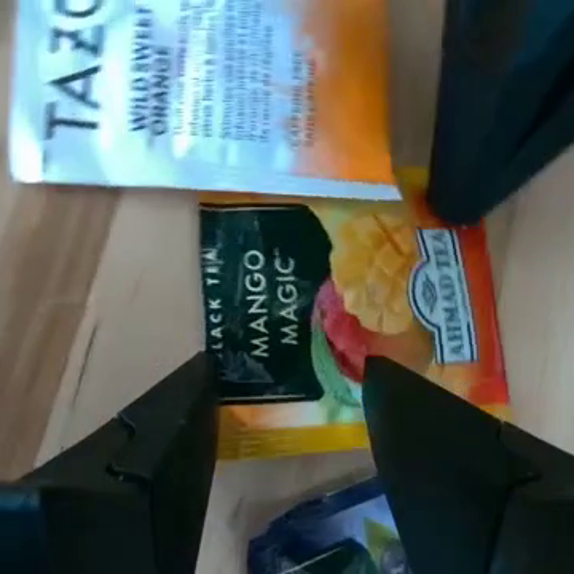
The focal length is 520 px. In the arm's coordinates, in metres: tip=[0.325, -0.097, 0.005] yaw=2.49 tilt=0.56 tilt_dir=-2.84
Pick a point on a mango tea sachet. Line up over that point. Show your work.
Mango tea sachet: pixel (354, 311)
Going straight down, the gripper lands at: (300, 382)
Error right in the picture ≈ 0.013 m
Error up in the picture ≈ 0.015 m
Picture right, in the arm's axes = (cos(yaw), sin(yaw)) = (cos(2.49), sin(2.49)) = (-0.795, 0.606)
Picture up, in the arm's axes = (-sin(yaw), cos(yaw)) = (-0.606, -0.795)
Move = error right × picture right + error up × picture up = 0.013 × (-0.795, 0.606) + 0.015 × (-0.606, -0.795) = (-0.019, -0.004) m
Goal = tip + move = (0.325, -0.097) + (-0.019, -0.004) = (0.306, -0.101) m
Length of the move = √((-0.019)² + (-0.004)²) = 0.019 m
Already lined up (within 0.02 m)? 0.019 < 0.02, so yes
